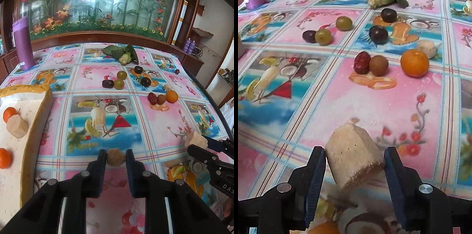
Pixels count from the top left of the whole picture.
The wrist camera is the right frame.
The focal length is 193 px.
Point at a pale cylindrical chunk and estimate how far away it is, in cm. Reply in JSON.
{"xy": [353, 155], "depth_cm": 10.5}
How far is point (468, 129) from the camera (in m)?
0.158
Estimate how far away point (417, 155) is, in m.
0.151
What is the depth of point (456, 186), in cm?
12.7
